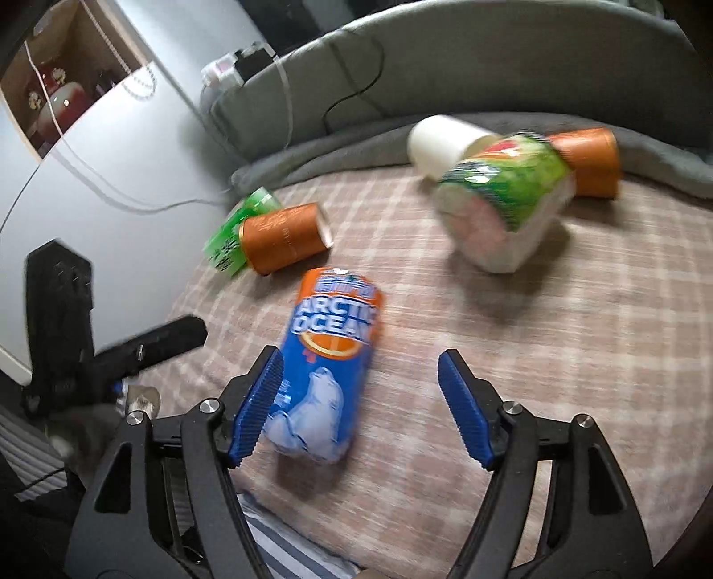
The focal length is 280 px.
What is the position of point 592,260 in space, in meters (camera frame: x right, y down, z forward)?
(0.185, -0.017, 0.158)

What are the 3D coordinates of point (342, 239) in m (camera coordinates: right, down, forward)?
(-0.017, -0.046, 0.294)

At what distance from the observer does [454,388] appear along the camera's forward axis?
0.298 ft

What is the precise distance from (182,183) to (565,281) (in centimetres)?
61.0

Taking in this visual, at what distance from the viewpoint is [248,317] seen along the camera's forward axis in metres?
0.285

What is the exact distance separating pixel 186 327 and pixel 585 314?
0.247 m

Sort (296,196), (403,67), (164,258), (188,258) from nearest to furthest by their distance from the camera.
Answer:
(403,67) → (296,196) → (164,258) → (188,258)

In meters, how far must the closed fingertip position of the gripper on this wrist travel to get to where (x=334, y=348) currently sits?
0.032

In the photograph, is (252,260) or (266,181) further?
(266,181)

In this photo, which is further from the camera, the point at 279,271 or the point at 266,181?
the point at 266,181

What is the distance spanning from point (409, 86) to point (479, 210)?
225 mm

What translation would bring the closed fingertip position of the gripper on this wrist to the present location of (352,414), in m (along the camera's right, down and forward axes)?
(-0.004, 0.043, 0.021)

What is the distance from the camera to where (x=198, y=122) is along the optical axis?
43.4 centimetres

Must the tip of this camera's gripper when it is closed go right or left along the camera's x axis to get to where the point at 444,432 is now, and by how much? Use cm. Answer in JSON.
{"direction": "right", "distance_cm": 5.3}

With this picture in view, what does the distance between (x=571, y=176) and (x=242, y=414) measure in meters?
0.239

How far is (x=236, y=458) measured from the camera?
0.057 m

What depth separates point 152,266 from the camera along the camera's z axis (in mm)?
412

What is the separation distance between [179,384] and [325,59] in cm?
45.0

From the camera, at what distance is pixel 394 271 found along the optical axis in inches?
9.44

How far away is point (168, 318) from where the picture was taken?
381 mm

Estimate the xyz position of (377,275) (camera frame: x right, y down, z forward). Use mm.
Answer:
(18, -6, 245)

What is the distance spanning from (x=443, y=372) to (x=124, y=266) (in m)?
0.528

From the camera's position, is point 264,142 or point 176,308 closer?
point 176,308

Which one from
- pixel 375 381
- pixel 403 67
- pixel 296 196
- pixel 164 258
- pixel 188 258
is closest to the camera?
pixel 375 381

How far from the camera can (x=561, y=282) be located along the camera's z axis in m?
0.164

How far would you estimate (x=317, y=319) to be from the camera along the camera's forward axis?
166 millimetres

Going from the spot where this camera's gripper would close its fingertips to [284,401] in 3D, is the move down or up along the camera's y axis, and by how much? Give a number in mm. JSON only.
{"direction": "down", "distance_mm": 31}
